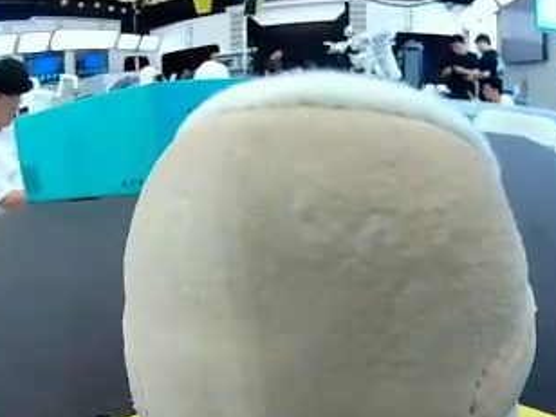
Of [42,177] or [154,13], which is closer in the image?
[42,177]

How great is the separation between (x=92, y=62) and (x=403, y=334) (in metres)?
8.146

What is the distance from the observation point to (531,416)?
7.2cm

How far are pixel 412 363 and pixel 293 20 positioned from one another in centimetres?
701.2

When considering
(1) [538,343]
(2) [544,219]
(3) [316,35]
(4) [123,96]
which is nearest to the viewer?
(1) [538,343]

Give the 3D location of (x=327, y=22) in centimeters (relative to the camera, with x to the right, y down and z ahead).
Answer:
(70.4, -315.9, 588.9)

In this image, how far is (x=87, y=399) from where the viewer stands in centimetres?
14.8

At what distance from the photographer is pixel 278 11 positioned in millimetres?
6228

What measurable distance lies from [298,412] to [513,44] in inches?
266.36

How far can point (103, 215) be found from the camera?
41.5 cm

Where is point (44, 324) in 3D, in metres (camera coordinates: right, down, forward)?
(-0.159, 0.069, 0.212)

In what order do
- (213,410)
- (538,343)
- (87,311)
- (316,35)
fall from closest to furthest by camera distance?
1. (213,410)
2. (538,343)
3. (87,311)
4. (316,35)

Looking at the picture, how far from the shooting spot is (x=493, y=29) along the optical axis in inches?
211.15

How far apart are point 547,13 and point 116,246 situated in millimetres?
1738

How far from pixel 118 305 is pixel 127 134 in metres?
0.286

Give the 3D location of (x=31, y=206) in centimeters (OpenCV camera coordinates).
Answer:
(-39.1, -1.6, 51.1)

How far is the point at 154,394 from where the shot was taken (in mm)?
54

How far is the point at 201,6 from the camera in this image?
424mm

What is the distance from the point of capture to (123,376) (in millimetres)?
165

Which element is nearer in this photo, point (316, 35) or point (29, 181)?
point (29, 181)

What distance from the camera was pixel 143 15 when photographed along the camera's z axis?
6.801 meters

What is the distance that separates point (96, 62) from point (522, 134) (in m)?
7.544

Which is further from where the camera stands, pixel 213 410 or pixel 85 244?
pixel 85 244
